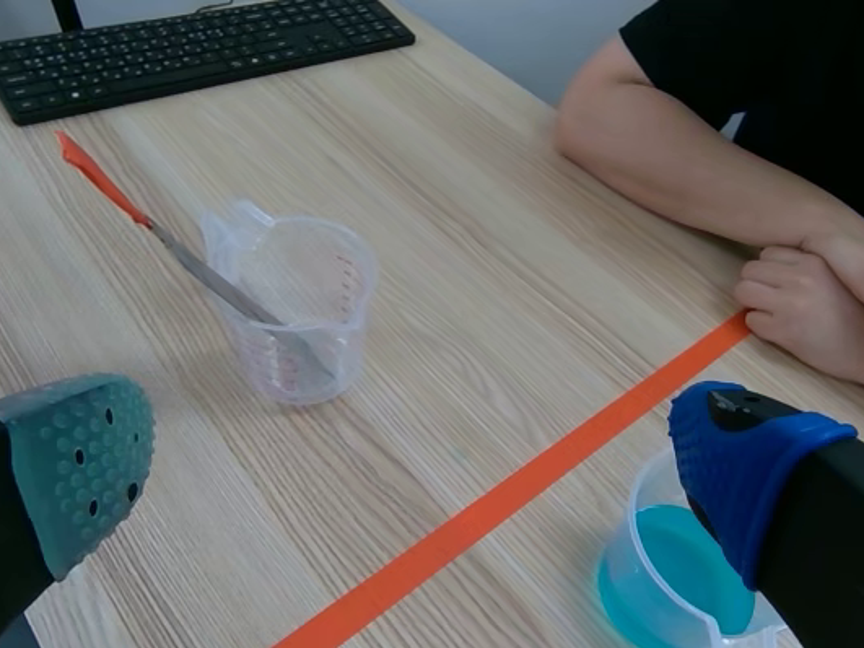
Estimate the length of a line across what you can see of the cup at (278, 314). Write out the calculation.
Actual span ≈ 10.8 cm
Edges: (265, 395), (295, 216)
Span in pixels = √((295 - 265)² + (395 - 216)²) = 181 px
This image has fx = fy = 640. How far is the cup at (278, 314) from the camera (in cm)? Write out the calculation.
Distance = focal length · actual span / span in pixels = 640 · 10.8 / 181 = 38.2 cm
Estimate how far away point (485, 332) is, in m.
0.464
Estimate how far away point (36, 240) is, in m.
0.461
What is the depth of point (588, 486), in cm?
39.5
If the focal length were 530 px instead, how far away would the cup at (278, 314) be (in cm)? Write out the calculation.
Distance = focal length · actual span / span in pixels = 530 · 10.8 / 181 = 31.6 cm
